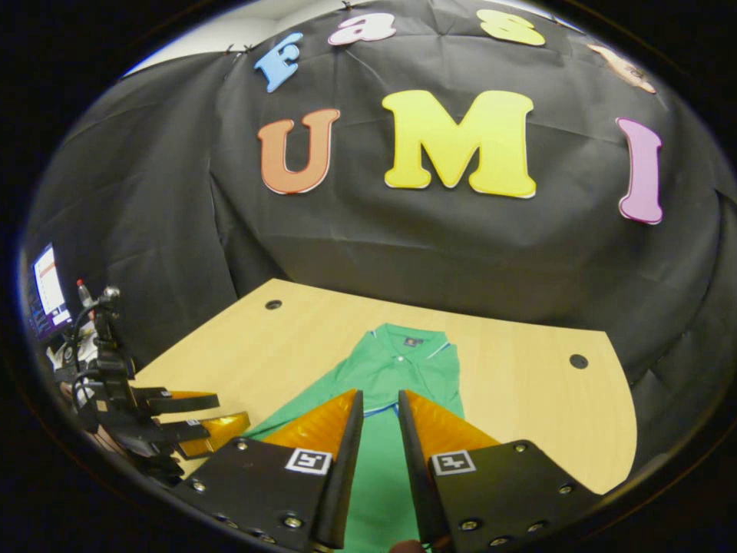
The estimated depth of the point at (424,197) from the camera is 558 millimetres.
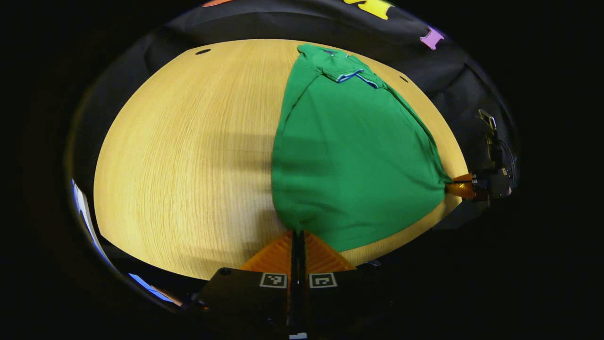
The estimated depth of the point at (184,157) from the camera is 137 millimetres.
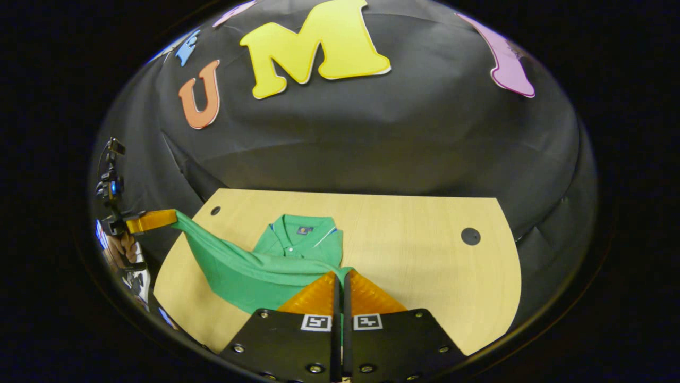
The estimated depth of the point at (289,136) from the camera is 423 millimetres.
